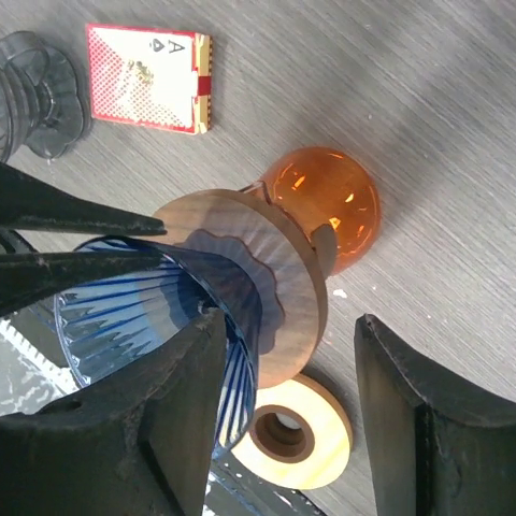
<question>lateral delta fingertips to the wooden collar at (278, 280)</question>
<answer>Best guess: 0.5 centimetres to the left.</answer>
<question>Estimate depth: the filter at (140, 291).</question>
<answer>Maybe 19.6 centimetres.</answer>
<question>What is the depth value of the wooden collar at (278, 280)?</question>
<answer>19.7 centimetres or so.</answer>
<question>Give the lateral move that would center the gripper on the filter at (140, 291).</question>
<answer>Estimate: 6.4 centimetres to the left.</answer>
